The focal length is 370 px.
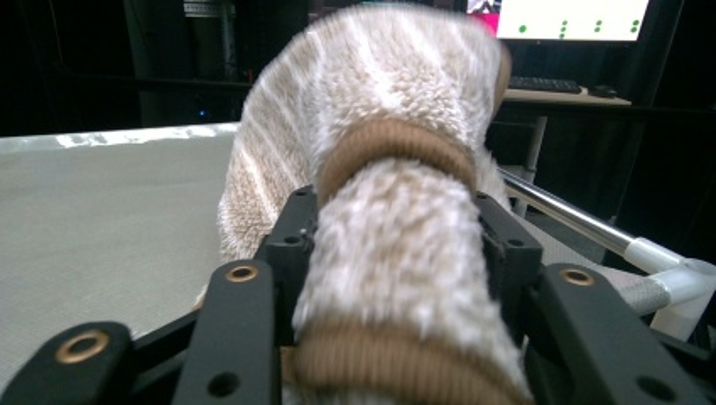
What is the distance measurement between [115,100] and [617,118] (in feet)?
5.26

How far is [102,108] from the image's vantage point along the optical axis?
1.31 metres

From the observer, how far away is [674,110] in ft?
3.05

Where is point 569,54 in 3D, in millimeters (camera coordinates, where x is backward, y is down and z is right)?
(-1502, -609, 877)

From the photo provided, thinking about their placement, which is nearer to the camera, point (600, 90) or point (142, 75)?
point (600, 90)

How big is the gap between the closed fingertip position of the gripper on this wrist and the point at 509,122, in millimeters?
1683

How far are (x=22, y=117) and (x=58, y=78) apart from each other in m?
0.17

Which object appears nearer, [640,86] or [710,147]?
[710,147]

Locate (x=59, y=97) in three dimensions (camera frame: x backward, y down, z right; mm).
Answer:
(-1245, -361, -1016)

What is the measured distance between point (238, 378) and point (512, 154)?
1.76 metres

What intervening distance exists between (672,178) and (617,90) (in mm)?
875

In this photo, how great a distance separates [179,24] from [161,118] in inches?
14.21

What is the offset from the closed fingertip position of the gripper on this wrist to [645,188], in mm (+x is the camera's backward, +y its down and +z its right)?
(-910, -47, 802)

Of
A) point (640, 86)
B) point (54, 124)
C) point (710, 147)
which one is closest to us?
point (710, 147)

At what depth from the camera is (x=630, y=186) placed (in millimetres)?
1036

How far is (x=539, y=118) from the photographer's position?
1.45 m

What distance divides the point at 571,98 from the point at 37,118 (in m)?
1.71

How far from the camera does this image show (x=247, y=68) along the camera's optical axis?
1894 millimetres

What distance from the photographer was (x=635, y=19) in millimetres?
1199

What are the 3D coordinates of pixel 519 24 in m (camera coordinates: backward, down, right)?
(-1.331, -0.650, 0.591)

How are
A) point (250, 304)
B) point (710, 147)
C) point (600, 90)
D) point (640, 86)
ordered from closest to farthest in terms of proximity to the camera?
point (250, 304)
point (710, 147)
point (600, 90)
point (640, 86)

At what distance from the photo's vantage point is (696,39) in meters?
0.89

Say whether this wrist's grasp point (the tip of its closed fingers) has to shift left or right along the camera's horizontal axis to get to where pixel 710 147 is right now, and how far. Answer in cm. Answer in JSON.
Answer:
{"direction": "right", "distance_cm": 88.4}

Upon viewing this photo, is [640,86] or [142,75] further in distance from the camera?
[640,86]

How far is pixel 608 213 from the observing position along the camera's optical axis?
188.1 cm

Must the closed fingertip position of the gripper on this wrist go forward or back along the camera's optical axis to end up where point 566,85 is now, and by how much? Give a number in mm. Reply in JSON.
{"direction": "forward", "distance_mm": 1092}

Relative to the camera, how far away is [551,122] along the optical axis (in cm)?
172.4
